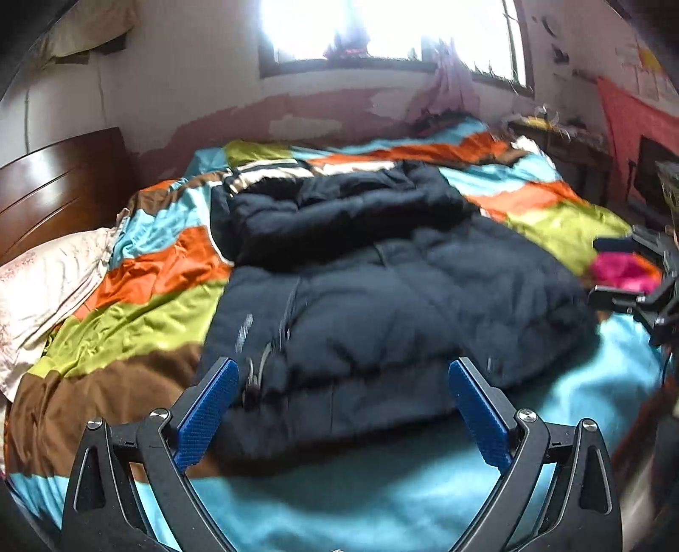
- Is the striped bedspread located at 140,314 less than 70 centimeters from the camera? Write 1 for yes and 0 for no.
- 1
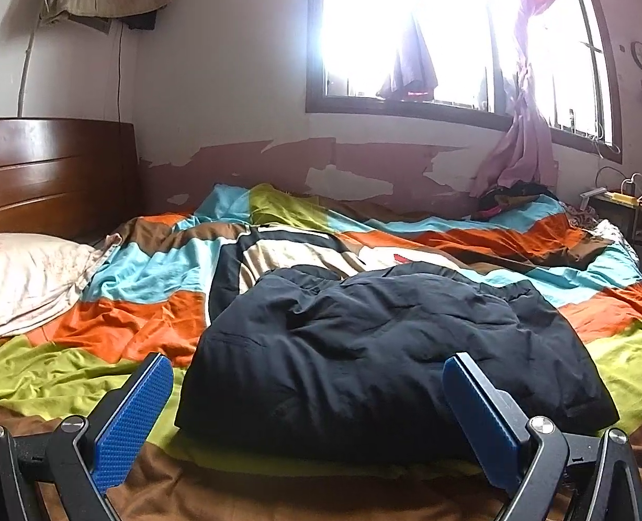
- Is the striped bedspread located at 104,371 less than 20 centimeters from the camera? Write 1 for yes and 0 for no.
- 0
